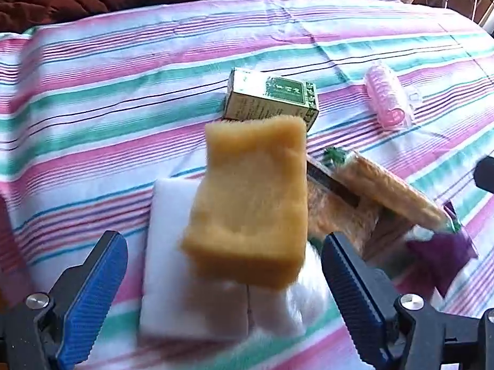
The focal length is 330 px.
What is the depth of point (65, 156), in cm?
21.4
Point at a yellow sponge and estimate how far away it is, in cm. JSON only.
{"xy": [247, 231], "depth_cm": 13.3}
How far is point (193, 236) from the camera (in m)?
0.143
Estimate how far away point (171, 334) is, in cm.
14.5
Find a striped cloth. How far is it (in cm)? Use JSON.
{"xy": [69, 118], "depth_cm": 23.4}
